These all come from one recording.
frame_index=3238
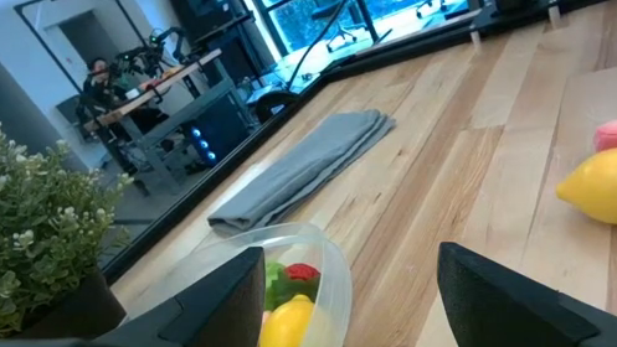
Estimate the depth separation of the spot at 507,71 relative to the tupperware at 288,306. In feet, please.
about 0.8 ft
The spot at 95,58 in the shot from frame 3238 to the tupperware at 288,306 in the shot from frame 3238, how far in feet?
about 13.8 ft
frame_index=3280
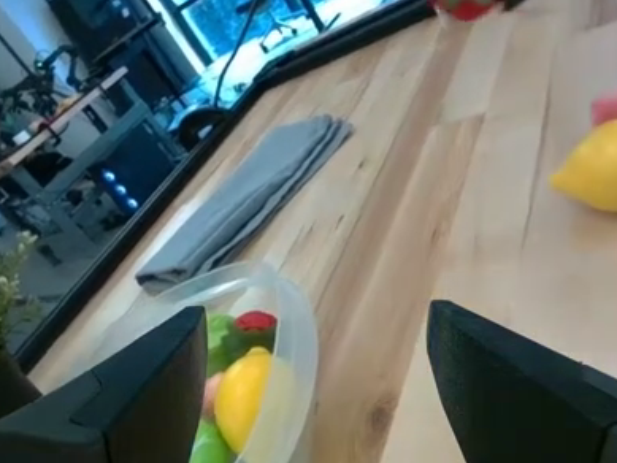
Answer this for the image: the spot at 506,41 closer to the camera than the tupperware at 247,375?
nope
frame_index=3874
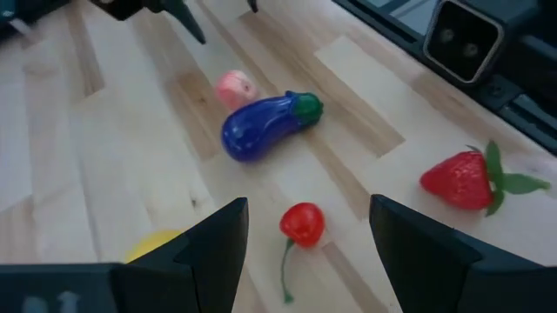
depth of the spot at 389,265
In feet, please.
about 0.3 ft
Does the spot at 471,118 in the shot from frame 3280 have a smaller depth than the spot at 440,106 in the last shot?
nope
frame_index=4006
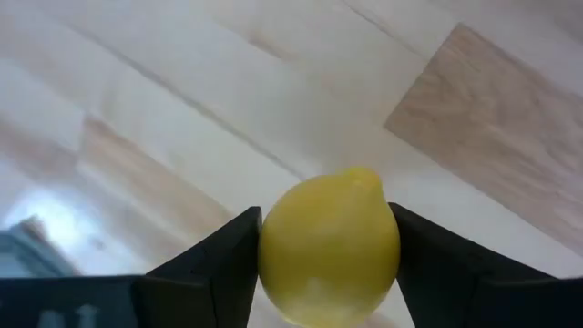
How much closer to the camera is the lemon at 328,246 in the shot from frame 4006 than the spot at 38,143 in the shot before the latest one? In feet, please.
0.6 ft
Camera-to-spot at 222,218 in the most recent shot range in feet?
about 0.6 ft
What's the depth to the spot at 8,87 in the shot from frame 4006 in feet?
about 0.6 ft
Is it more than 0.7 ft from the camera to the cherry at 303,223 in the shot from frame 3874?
nope
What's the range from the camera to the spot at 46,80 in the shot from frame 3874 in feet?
about 1.0 ft
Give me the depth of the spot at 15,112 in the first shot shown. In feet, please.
about 11.9 ft
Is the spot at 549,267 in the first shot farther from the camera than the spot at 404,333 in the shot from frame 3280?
nope
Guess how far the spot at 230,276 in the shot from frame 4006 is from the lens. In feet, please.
about 0.2 ft
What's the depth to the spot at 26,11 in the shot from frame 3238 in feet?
about 11.5 ft
